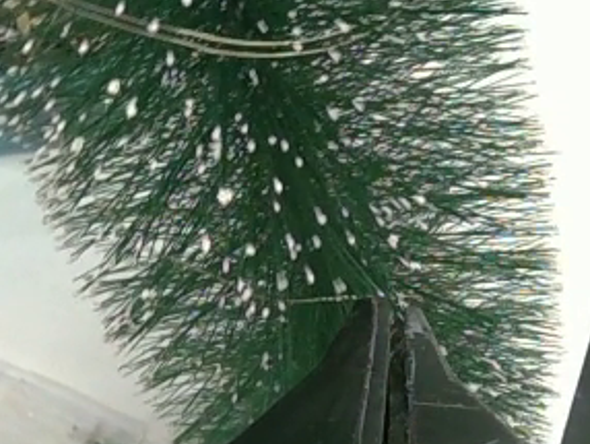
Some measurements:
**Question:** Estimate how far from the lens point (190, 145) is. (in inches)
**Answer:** 6 inches.

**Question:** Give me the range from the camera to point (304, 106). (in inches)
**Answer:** 6 inches.

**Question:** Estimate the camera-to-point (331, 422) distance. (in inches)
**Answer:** 4 inches.

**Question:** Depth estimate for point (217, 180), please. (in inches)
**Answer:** 6 inches.

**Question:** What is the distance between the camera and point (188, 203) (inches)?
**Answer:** 6 inches.

